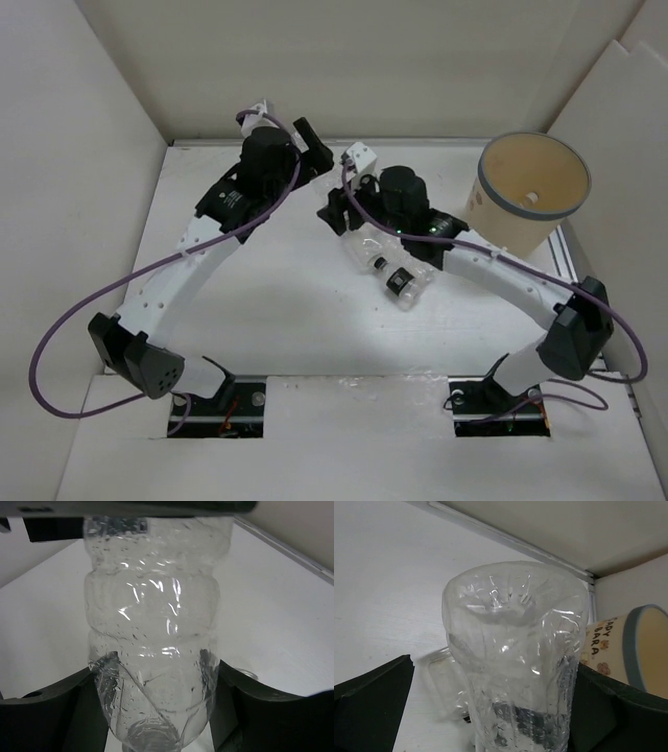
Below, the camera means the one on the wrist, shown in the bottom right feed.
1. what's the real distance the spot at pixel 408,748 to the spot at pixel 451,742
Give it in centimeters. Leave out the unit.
8.1
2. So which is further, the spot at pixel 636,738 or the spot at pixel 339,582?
spot at pixel 339,582
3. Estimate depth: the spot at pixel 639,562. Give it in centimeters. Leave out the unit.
82.3
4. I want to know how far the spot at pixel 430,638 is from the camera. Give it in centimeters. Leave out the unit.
47.1
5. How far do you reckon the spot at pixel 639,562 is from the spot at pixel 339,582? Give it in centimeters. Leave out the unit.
87.1
